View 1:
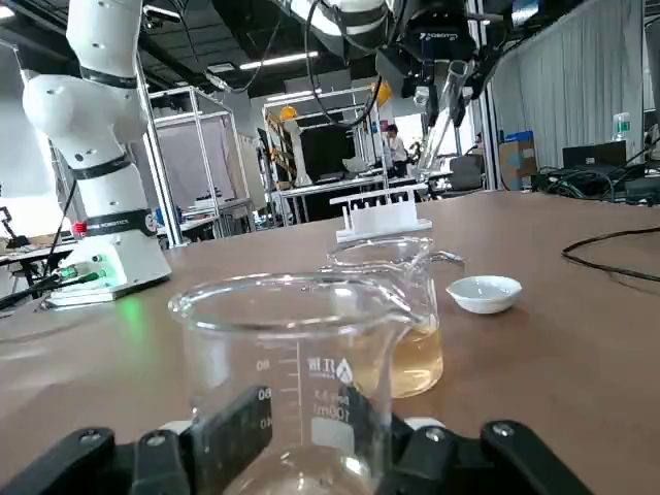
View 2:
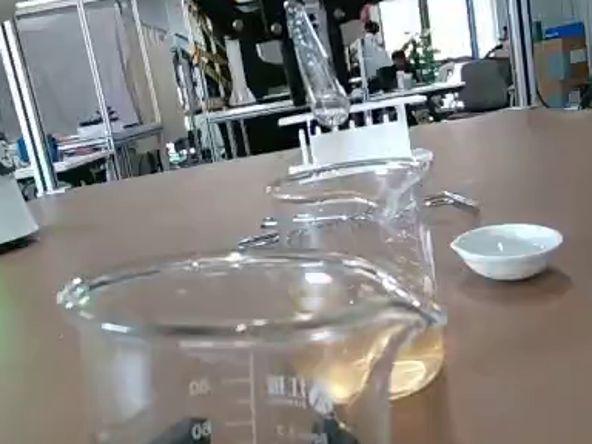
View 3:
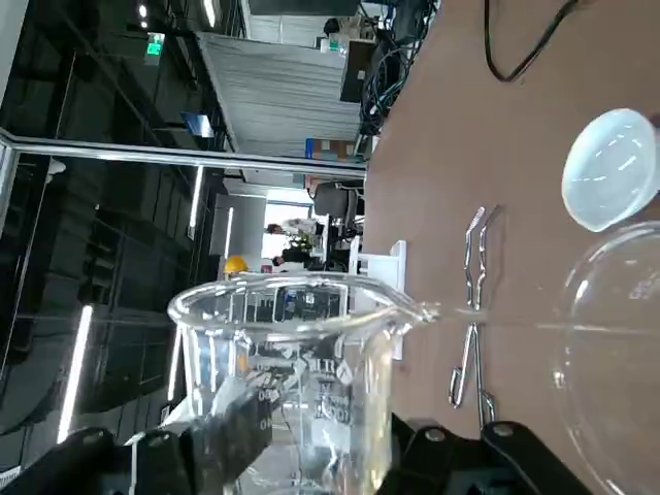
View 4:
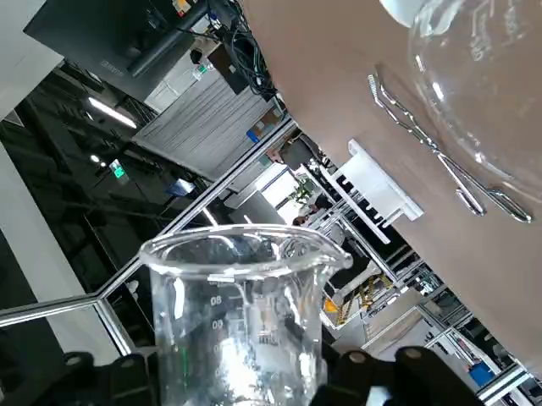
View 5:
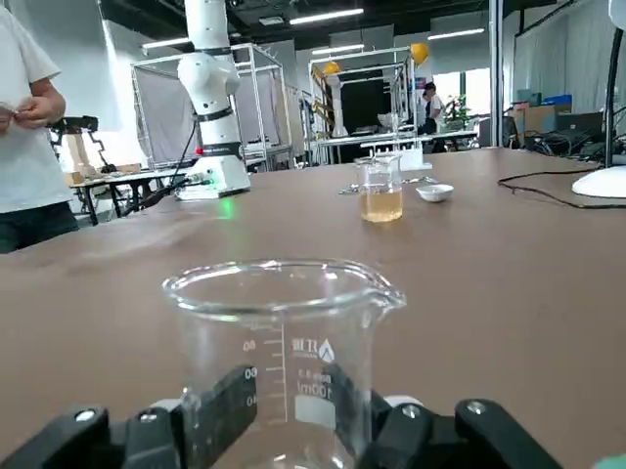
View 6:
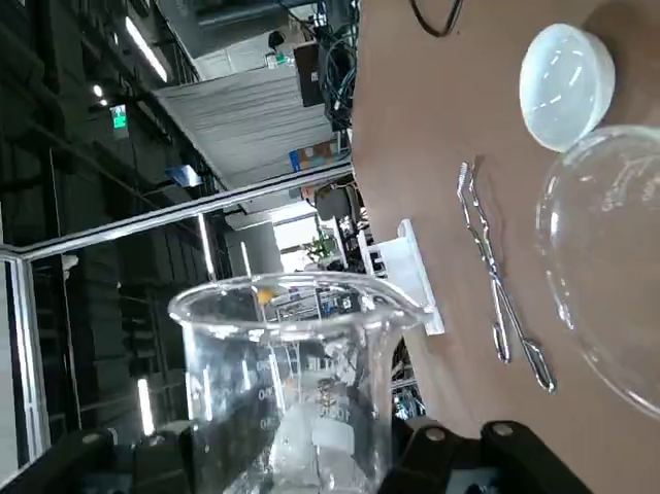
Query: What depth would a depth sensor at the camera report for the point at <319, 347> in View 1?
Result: Approx. 11.5 cm.
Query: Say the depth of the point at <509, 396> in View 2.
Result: Approx. 25.6 cm.
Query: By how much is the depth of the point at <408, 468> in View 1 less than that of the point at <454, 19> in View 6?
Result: 27.0 cm.
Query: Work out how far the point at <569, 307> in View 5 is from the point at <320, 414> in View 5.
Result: Approx. 26.2 cm.
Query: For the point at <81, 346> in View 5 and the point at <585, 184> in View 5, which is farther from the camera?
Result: The point at <585, 184> in View 5.
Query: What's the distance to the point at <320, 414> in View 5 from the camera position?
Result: Approx. 11.3 cm.
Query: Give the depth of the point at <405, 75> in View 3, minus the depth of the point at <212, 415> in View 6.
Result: 74.9 cm.
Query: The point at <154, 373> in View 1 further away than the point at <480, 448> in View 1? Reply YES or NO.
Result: YES.
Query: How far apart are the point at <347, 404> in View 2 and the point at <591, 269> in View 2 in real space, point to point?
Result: Approx. 31.5 cm.
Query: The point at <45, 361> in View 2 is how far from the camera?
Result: Approx. 38.7 cm.
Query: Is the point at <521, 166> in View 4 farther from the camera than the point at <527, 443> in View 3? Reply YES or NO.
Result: YES.
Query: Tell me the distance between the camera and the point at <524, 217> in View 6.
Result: Approx. 33.9 cm.
